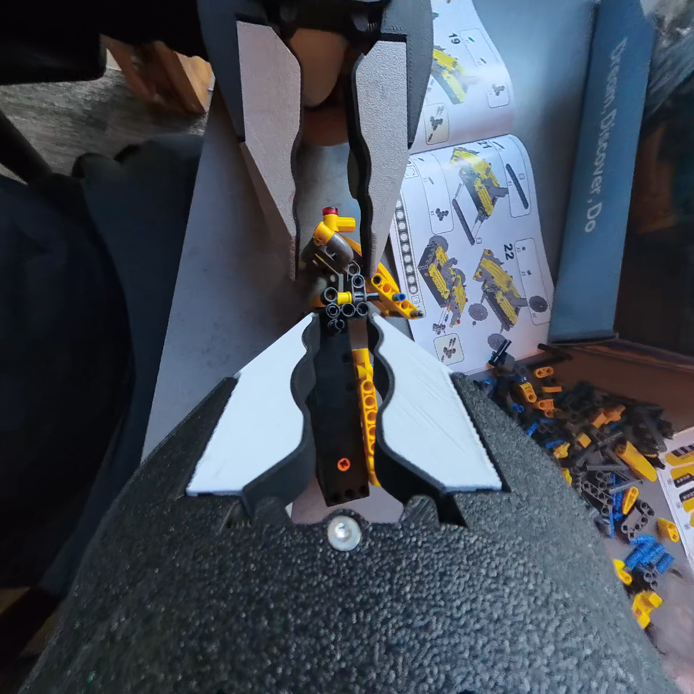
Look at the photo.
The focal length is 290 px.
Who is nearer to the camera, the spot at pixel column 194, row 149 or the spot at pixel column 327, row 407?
The spot at pixel column 327, row 407

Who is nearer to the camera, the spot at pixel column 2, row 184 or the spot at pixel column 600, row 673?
The spot at pixel column 600, row 673

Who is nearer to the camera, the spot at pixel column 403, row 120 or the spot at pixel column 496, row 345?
The spot at pixel column 403, row 120

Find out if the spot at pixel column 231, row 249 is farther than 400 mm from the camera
No

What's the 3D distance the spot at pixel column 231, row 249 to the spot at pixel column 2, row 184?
205 mm

